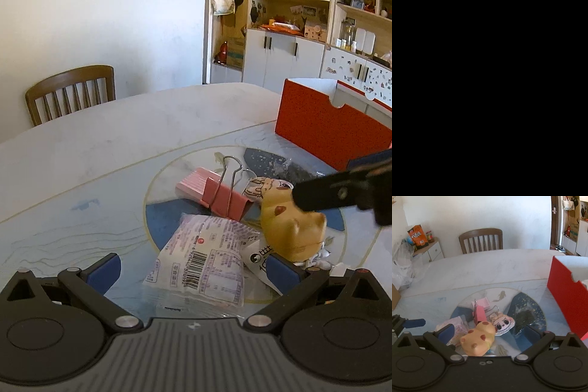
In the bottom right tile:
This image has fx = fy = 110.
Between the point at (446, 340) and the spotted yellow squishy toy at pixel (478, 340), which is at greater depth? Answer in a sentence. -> Comparing how far the point at (446, 340) and the spotted yellow squishy toy at pixel (478, 340) are from the camera, the farther is the spotted yellow squishy toy at pixel (478, 340).
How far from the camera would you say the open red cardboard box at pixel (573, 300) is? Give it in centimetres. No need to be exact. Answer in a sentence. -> The camera sees the open red cardboard box at pixel (573, 300) at a depth of 20 cm.
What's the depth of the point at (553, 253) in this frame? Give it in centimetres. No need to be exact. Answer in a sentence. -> The point at (553, 253) appears at a camera distance of 52 cm.
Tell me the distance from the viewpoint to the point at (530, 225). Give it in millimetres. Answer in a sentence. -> The distance between the lens and the point at (530, 225) is 1004 mm.
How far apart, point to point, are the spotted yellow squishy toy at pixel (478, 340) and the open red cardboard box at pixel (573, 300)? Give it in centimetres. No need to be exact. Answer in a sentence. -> The distance of the spotted yellow squishy toy at pixel (478, 340) from the open red cardboard box at pixel (573, 300) is about 22 cm.
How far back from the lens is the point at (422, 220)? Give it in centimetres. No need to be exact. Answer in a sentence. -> Looking through the camera, the point at (422, 220) is about 88 cm away.
